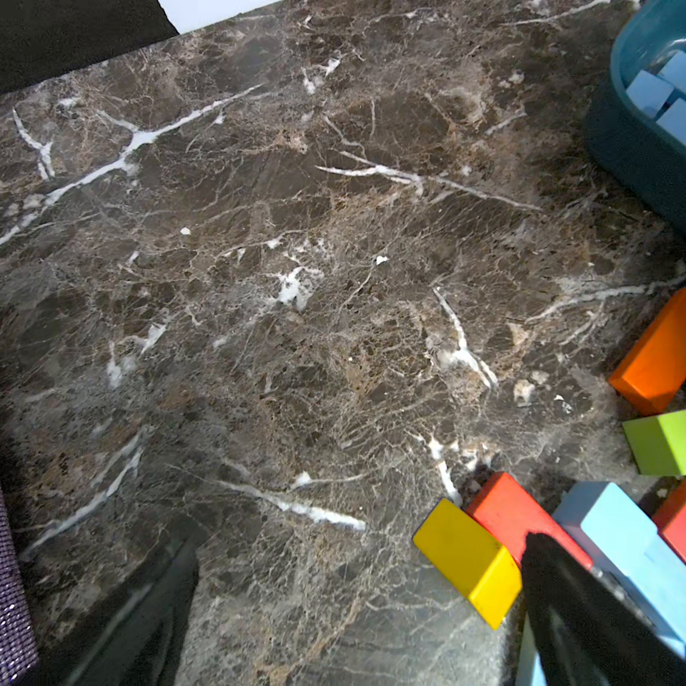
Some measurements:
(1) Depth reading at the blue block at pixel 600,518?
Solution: 0.191m.
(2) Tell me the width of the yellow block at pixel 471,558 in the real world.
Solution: 0.029m.
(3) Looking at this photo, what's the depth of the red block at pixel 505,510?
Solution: 0.203m.
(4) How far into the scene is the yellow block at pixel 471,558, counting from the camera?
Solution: 0.188m.
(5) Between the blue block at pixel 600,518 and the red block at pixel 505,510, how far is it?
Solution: 0.044m.
